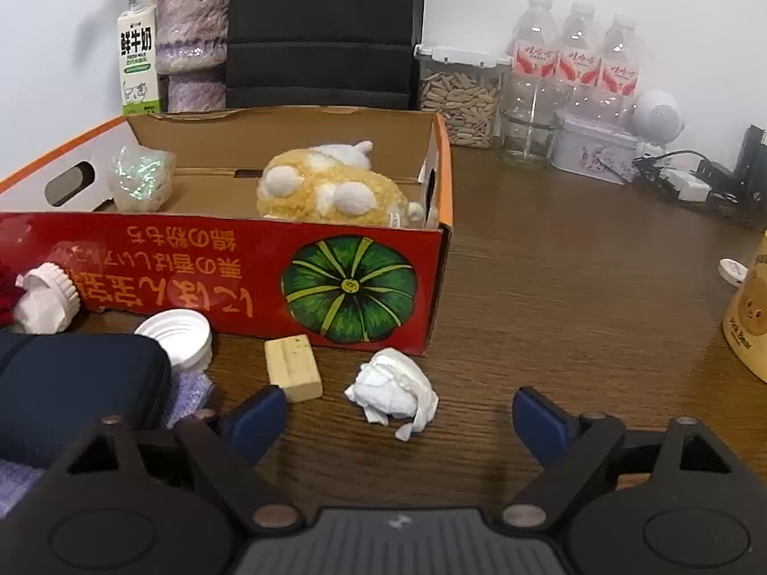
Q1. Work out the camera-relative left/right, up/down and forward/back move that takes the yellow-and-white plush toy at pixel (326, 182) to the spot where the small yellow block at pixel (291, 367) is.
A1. Left 0 centimeters, down 10 centimeters, back 8 centimeters

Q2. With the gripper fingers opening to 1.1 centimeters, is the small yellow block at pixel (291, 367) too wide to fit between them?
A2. Yep

